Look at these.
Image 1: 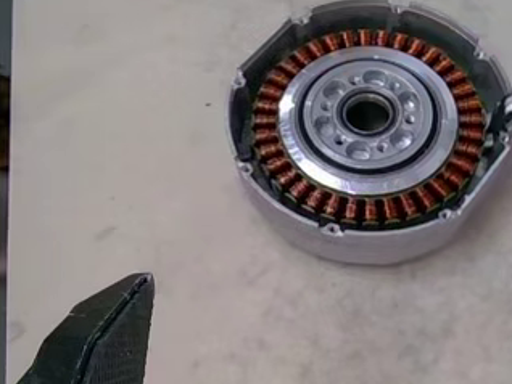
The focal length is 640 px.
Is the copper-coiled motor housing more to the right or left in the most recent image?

right

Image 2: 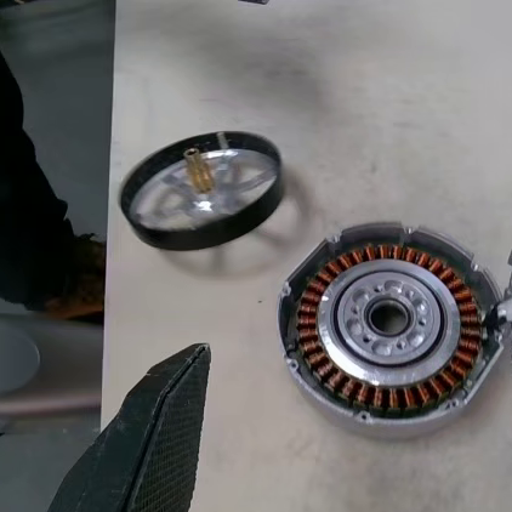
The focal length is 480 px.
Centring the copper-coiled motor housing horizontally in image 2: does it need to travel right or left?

left

